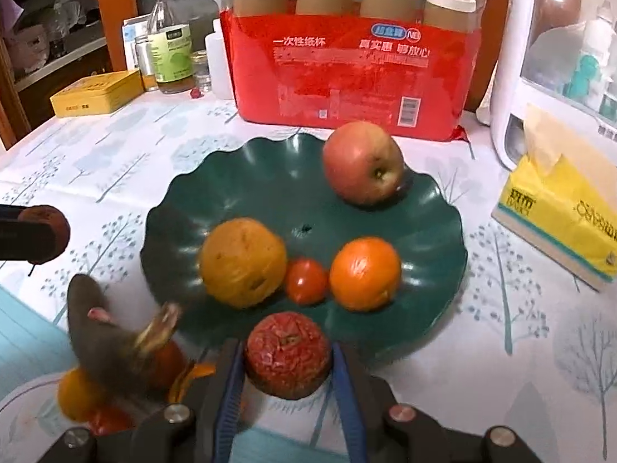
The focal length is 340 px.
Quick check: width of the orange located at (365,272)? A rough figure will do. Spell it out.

four centimetres

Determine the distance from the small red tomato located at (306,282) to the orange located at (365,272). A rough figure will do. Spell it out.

four centimetres

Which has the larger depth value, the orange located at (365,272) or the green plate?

the green plate

